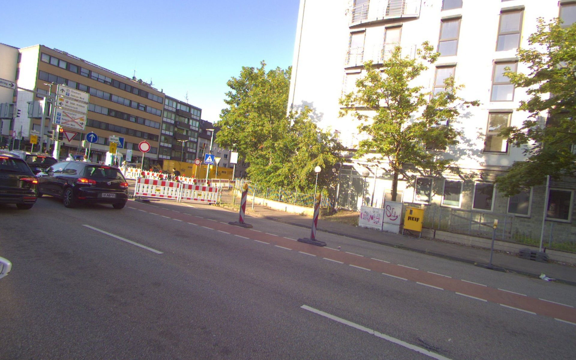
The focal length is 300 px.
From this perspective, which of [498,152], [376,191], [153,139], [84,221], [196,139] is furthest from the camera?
[196,139]

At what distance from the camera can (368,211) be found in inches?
555

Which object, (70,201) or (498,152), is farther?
(498,152)

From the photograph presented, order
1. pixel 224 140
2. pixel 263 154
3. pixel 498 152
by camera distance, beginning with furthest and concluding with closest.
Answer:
pixel 224 140 > pixel 263 154 > pixel 498 152

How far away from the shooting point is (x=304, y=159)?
58.7ft

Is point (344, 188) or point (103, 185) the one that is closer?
point (103, 185)

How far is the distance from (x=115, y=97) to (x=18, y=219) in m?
62.1

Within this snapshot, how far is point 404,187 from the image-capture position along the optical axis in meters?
18.7

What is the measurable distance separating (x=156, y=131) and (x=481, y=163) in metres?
66.5

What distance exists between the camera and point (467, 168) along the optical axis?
17.1 m

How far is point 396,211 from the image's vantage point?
1347cm

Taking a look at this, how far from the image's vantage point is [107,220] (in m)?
8.23

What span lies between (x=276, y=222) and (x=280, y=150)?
19.9 feet

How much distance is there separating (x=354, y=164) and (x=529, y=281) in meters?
11.3

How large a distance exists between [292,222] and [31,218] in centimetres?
911

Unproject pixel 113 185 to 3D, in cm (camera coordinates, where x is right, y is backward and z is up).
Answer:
(-578, -976, 8)

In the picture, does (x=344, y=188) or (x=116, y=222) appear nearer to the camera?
(x=116, y=222)

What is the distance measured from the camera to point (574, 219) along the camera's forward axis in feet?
48.7

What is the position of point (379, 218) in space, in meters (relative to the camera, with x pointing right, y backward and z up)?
(4.22, -13.83, -1.37)

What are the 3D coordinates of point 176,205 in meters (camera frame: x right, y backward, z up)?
(-5.62, -14.74, -0.83)

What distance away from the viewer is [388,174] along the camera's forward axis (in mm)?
19257

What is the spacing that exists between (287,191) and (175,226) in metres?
10.4

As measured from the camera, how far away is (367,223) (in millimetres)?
14143
